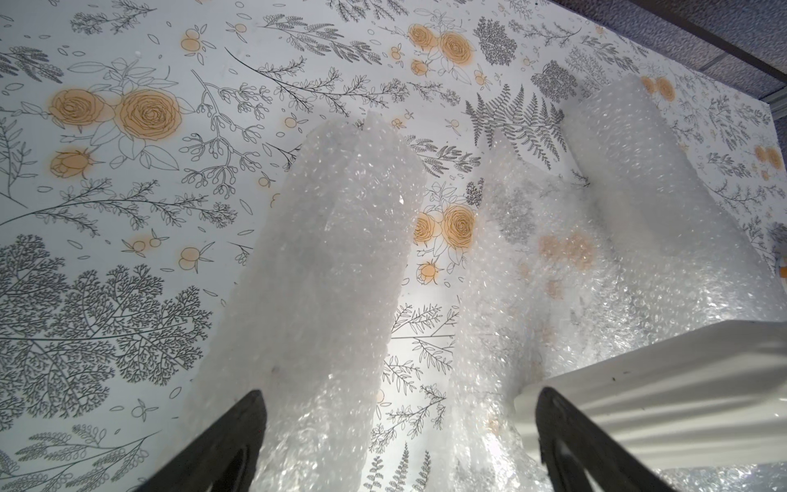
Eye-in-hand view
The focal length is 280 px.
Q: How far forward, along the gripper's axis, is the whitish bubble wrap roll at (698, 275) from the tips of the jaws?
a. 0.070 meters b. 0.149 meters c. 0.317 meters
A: b
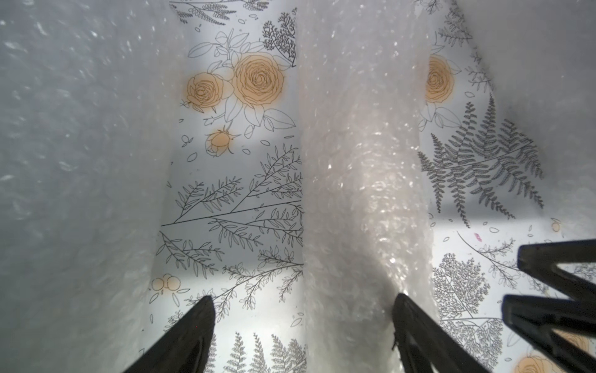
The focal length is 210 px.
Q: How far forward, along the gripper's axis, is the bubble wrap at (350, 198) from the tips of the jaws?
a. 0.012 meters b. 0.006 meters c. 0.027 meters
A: c
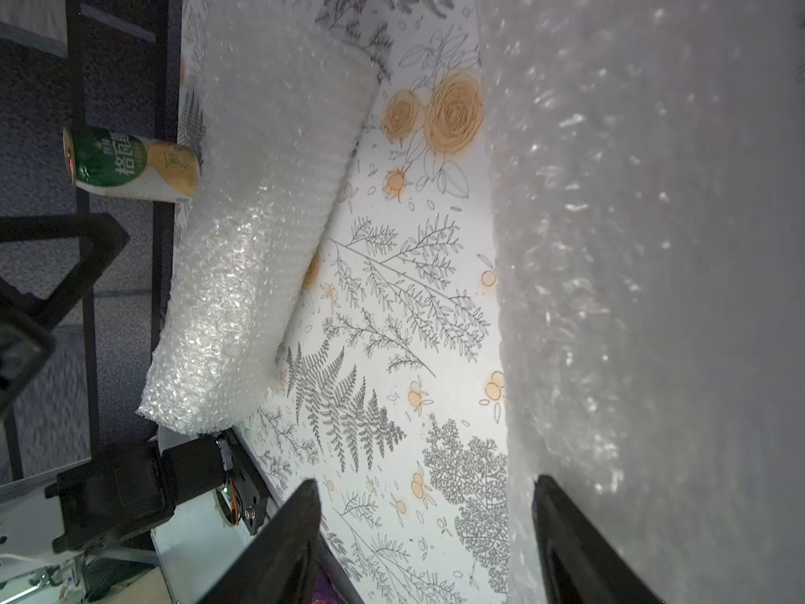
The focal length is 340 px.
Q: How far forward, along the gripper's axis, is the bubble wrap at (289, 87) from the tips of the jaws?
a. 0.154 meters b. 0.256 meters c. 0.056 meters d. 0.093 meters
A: a
